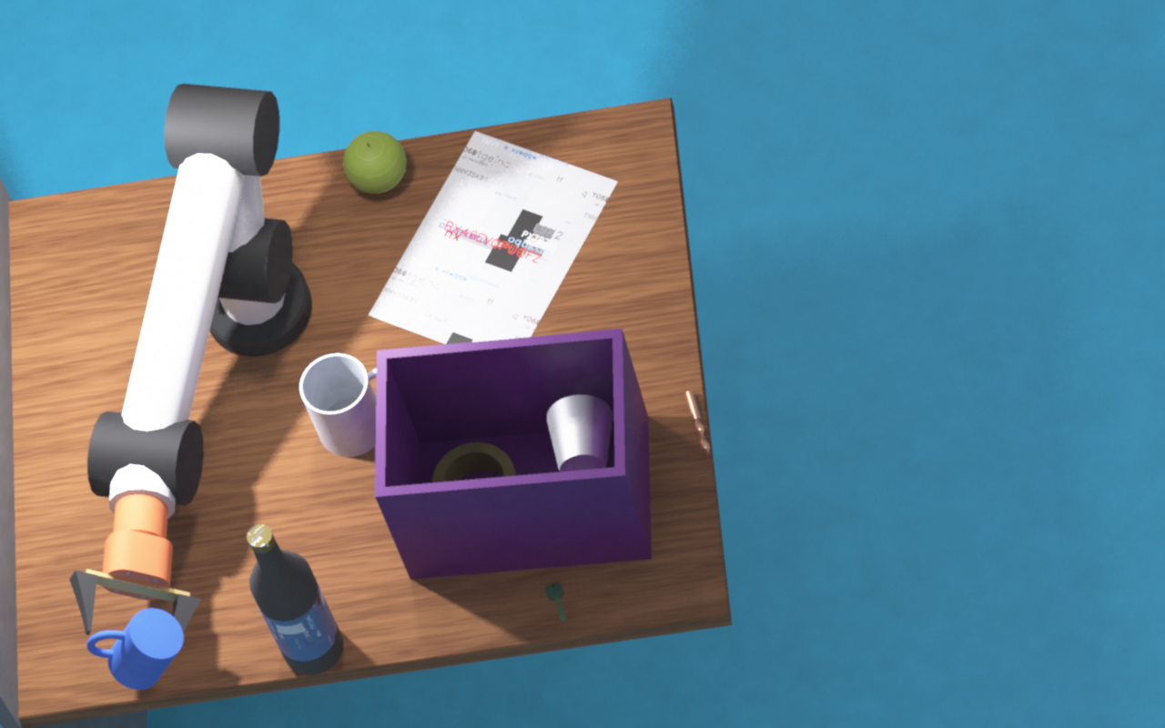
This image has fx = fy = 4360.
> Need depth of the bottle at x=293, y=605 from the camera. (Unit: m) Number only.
5.16
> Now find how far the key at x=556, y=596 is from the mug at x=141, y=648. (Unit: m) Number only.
0.51
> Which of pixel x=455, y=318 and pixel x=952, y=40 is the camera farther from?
pixel x=952, y=40
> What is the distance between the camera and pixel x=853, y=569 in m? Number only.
6.05
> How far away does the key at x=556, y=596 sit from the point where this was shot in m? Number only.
5.31
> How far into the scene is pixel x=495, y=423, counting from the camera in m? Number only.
5.41
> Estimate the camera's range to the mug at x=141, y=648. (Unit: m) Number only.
5.18
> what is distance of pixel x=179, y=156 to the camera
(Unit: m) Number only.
5.34
